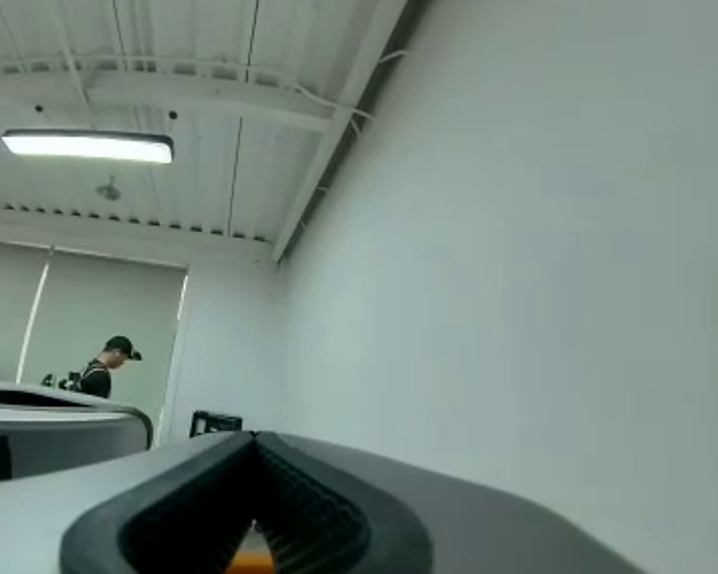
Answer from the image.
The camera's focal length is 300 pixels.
(1) Determine whether the spot at column 236, row 17 is positioned at a distance of less than 72 cm from the camera. Format: JSON
Solution: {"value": false}
(2) Estimate how far from the lens the spot at column 182, row 409 is. Measure in centimetres. Format: JSON
Solution: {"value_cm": 230.0}
(3) At what distance from the camera does the spot at column 134, row 208 appear, in centimetres? Format: JSON
Solution: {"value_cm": 230.6}
